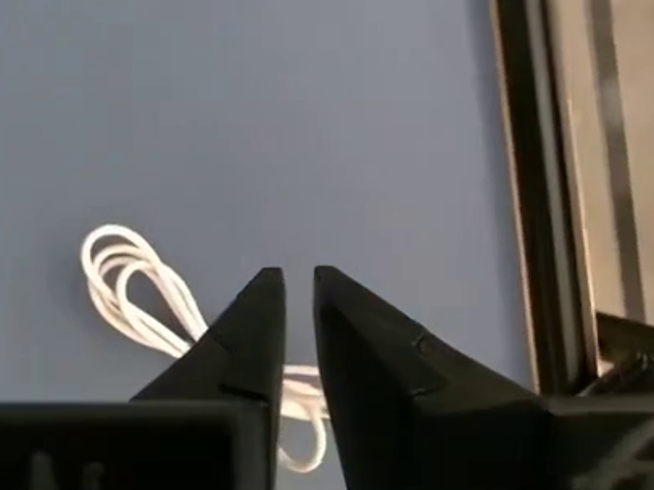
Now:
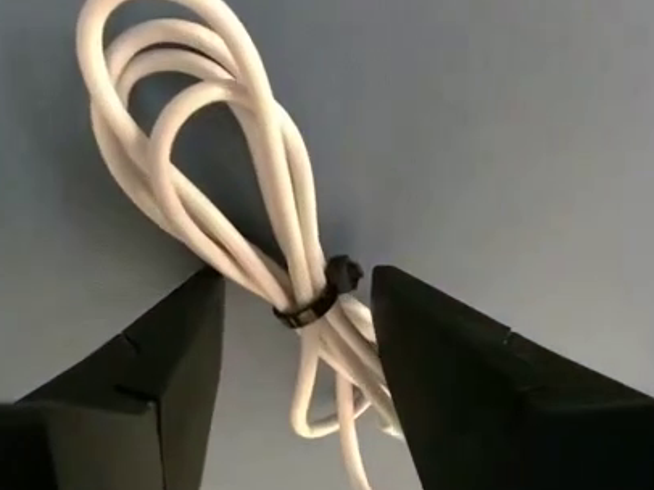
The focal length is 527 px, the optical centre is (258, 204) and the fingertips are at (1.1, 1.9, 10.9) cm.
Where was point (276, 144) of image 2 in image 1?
[167, 281]
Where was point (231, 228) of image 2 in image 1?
[161, 325]
